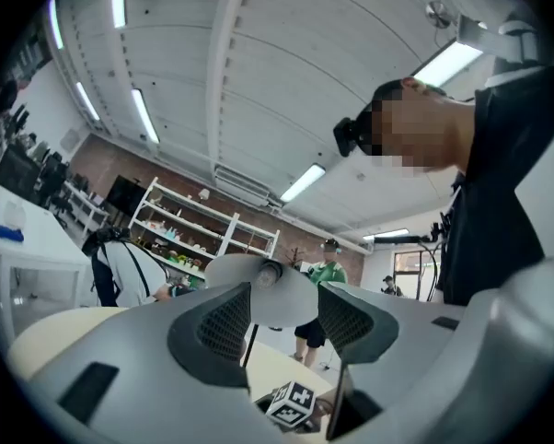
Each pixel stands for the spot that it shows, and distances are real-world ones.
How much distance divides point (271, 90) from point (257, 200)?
2356 millimetres

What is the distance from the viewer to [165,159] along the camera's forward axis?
3014mm

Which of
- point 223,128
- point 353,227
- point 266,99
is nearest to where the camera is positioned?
point 266,99

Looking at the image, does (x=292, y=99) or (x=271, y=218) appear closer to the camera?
(x=292, y=99)

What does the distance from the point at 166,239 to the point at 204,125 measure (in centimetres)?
250.4

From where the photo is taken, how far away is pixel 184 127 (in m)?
2.03

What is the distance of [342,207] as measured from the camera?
299.4cm

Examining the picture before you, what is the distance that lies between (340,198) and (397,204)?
1.18 metres

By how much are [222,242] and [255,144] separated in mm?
2049

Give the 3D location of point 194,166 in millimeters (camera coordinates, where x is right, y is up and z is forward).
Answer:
(-2221, 1474, 3261)

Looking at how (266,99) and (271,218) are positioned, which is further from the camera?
(271,218)

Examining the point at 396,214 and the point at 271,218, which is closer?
the point at 396,214

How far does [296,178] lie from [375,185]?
1.43 meters

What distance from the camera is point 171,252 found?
251.6 cm

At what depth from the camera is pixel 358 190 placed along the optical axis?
2277 mm

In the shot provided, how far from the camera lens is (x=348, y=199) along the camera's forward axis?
264.3 cm

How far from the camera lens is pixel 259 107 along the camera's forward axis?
4.699 feet

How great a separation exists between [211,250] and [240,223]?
873mm

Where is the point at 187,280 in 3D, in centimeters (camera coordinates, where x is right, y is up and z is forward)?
(-174.6, -114.9, 235.1)

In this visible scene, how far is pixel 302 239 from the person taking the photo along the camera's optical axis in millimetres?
3972

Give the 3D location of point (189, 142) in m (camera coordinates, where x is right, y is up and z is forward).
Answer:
(-1.876, 1.665, 2.408)

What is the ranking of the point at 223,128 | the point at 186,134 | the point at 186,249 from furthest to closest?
the point at 186,249 > the point at 186,134 > the point at 223,128

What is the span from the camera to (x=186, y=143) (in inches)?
96.60
